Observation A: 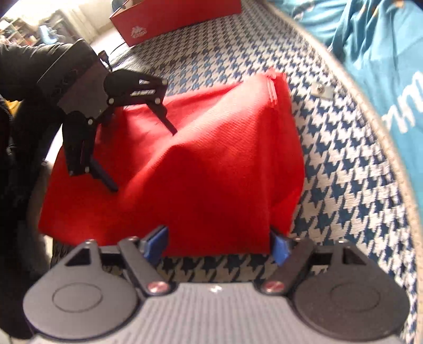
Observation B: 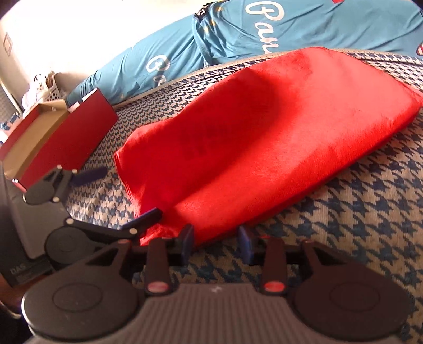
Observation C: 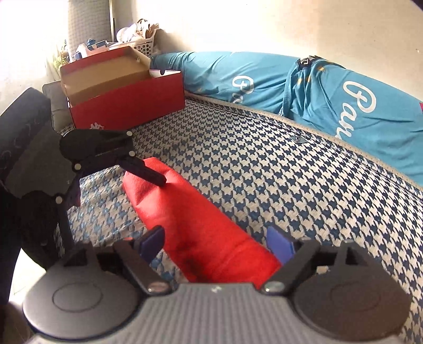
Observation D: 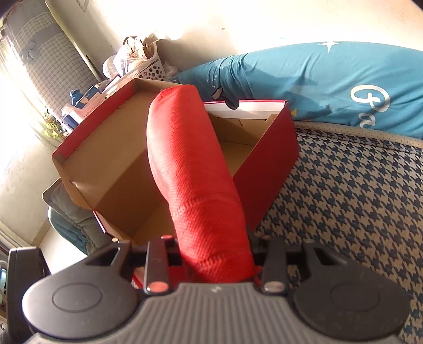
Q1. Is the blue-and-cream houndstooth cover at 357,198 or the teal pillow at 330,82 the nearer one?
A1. the blue-and-cream houndstooth cover

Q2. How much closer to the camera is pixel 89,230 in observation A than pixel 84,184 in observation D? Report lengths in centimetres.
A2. 13.4 cm

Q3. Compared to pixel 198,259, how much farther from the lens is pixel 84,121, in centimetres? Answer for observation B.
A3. about 24.4 cm

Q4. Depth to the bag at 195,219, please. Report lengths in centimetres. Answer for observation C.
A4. about 17.7 cm

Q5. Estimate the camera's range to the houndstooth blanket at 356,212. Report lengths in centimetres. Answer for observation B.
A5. about 13.4 cm

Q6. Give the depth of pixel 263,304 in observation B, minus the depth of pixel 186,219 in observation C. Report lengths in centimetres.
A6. -12.9 cm

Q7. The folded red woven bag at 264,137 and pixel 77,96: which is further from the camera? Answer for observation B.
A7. pixel 77,96

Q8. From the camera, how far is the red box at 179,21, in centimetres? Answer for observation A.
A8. about 38.1 cm

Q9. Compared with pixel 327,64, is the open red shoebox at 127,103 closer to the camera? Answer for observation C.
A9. no

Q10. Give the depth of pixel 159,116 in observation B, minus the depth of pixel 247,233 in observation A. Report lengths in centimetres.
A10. 23.5 cm

